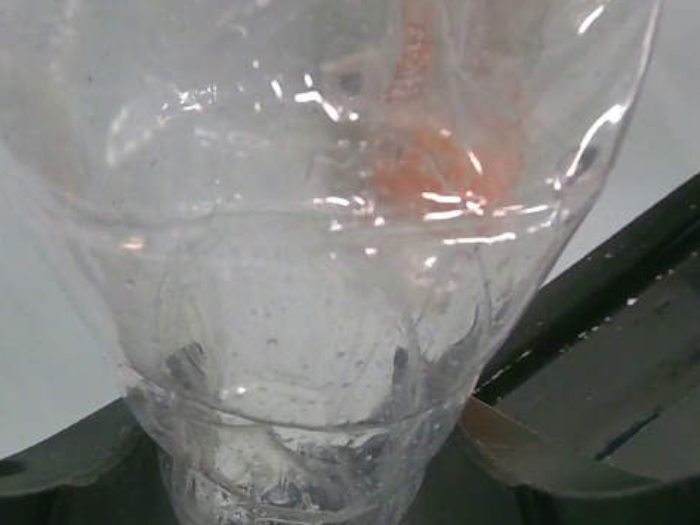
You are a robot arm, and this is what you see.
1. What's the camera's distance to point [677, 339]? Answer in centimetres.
32.0 centimetres
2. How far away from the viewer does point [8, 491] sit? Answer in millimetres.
58 millimetres
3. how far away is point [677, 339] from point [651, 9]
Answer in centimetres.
17.4 centimetres
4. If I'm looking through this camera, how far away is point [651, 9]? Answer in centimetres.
31.9 centimetres
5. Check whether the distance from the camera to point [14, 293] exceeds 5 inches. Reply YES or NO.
YES
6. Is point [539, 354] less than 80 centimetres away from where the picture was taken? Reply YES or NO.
YES
